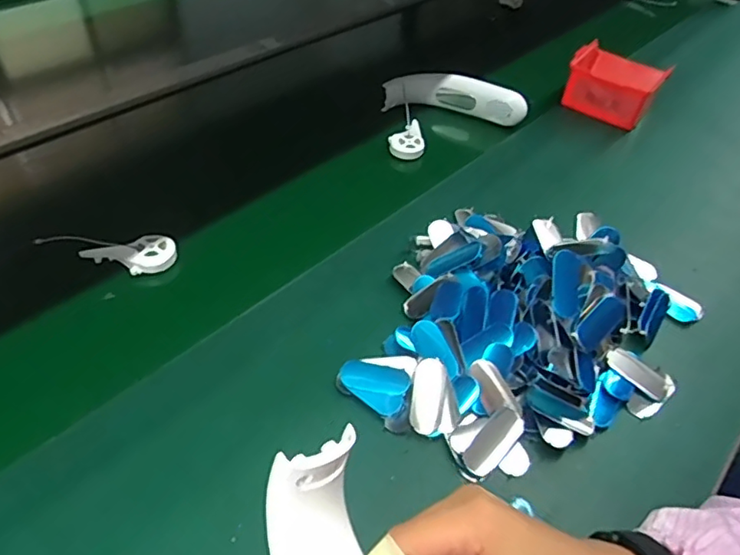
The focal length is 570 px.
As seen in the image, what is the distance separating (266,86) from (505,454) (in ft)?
5.084

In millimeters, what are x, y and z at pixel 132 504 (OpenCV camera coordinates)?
(-161, 153, 402)

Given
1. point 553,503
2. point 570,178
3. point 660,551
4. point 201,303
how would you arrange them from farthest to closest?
1. point 570,178
2. point 201,303
3. point 553,503
4. point 660,551

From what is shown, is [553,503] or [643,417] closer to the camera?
[553,503]

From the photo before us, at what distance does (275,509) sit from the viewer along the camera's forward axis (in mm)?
272

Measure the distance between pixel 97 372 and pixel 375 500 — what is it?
0.296 m

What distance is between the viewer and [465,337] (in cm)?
48.3

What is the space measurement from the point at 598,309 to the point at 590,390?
69 millimetres

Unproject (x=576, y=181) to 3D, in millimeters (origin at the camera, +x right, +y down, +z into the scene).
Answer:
(281, -131, 765)

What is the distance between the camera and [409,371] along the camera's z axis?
1.566 ft

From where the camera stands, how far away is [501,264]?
0.534 m

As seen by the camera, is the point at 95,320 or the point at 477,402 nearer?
the point at 477,402

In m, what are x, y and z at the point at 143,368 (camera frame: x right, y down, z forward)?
(-0.221, 0.088, 0.574)

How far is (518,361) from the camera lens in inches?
18.35

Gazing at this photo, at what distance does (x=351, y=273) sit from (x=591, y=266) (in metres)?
0.230

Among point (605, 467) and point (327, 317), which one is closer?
point (605, 467)

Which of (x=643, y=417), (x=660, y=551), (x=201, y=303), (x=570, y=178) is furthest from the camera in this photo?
(x=570, y=178)

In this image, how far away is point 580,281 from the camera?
0.501m

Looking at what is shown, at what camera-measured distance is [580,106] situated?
79.7cm

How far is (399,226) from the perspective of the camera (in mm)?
599

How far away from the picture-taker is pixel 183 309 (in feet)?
1.955

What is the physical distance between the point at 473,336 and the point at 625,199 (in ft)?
1.328

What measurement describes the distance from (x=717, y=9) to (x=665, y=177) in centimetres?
63.7
